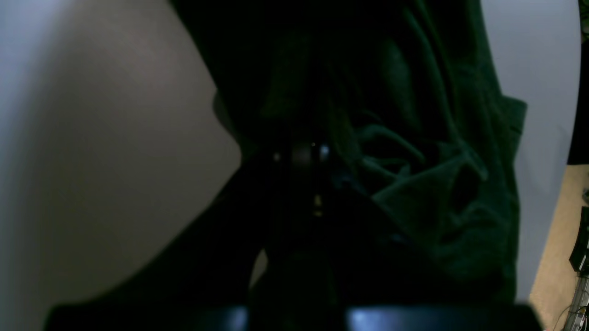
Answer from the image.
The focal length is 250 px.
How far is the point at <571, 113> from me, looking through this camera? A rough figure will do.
20cm

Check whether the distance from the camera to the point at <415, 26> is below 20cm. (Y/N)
Y

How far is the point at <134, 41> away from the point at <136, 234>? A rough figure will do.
9cm

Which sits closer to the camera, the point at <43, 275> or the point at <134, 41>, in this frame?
the point at <43, 275>

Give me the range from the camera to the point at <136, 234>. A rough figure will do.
11cm

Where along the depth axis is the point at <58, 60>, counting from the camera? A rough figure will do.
11cm

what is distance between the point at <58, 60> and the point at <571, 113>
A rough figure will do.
35cm

